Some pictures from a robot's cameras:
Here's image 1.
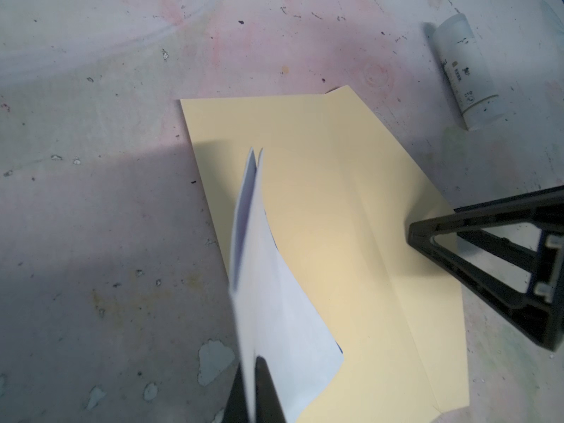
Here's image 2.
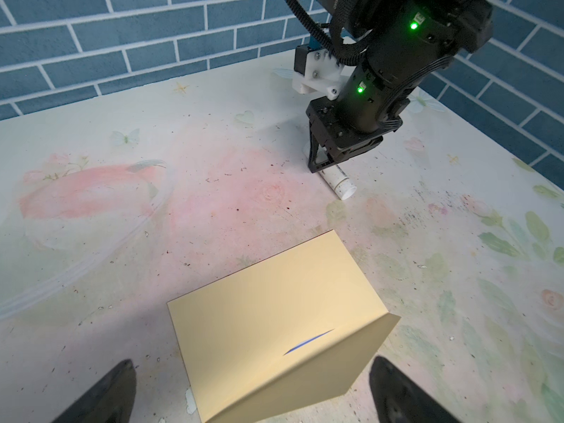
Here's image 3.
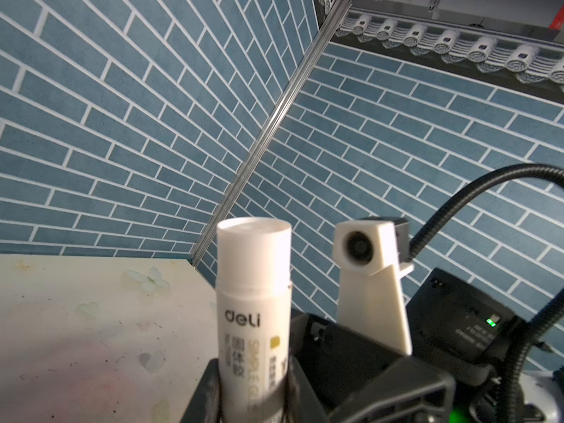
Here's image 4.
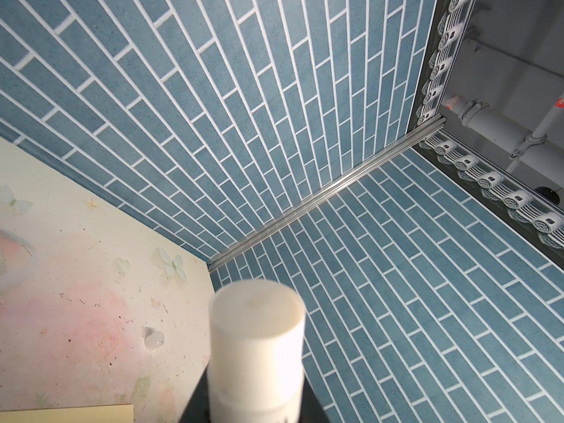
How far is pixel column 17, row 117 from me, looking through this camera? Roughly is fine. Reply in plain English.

It's 35 cm away.

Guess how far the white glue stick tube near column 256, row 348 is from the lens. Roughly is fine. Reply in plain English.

5 cm from the camera.

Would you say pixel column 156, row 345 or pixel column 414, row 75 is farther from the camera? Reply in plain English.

That would be pixel column 414, row 75.

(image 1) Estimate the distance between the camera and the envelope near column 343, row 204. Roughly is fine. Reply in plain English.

That's 17 cm.

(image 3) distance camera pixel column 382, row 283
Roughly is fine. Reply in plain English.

It's 16 cm away.

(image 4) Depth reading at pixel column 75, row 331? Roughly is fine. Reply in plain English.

I'd estimate 29 cm.

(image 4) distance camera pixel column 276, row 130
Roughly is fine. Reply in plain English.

Close to 63 cm.

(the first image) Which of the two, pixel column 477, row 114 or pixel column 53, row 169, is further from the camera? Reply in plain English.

I'd go with pixel column 477, row 114.

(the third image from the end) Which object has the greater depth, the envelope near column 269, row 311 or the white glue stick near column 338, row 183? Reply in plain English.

The farther one is the white glue stick.

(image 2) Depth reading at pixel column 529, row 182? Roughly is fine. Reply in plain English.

46 cm.

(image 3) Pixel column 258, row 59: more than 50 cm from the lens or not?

yes

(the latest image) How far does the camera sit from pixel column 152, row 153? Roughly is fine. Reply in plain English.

Looks like 50 cm.

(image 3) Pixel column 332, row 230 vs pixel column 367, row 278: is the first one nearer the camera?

no

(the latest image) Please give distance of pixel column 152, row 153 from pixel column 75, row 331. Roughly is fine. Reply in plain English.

That's roughly 35 cm.

